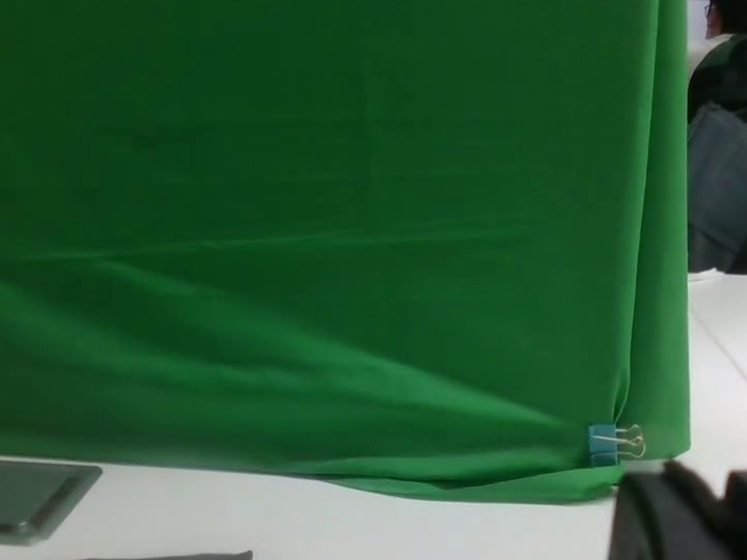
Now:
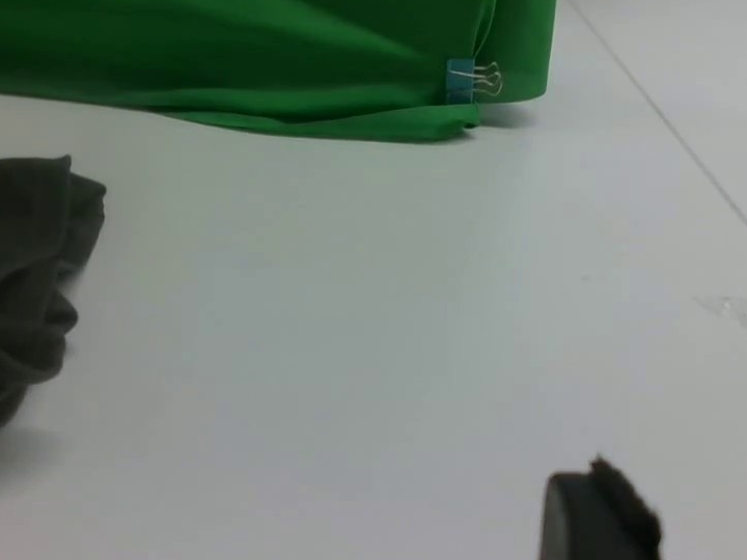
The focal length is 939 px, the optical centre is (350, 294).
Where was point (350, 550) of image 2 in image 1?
out of view
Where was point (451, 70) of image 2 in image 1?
[594, 435]
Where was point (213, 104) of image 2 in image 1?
[373, 472]
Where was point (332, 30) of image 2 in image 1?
[479, 403]
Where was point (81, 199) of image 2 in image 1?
out of view
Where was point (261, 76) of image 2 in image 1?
[416, 445]
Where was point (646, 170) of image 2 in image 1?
out of view
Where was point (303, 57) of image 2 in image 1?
[453, 427]
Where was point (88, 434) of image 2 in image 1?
out of view
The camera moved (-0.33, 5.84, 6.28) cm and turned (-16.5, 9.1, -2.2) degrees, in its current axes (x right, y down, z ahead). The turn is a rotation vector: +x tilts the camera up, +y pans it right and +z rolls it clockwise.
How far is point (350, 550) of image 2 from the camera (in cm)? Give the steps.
Same point in image 1: out of view, so can't triangulate
Depth by eye ≈ 33.1 cm
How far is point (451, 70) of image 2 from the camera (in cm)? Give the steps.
Same point in image 1: (594, 435)
Lens distortion: small
Corrected for the turn = (594, 435) rotated by (16.5, -9.1, 2.2) degrees = (438, 168)
Parallax in y = 168 - 70 = 98 px
Pixels from centre = 168 - 294 = -126 px
Depth = (focal length · move down - pixels from centre · move ahead) / parallax = (939 · 5.84 - (-126) · 6.28) / 98 = (5483.76 - (-791.28)) / 98 = 6275.04 / 98 = 64.0 cm
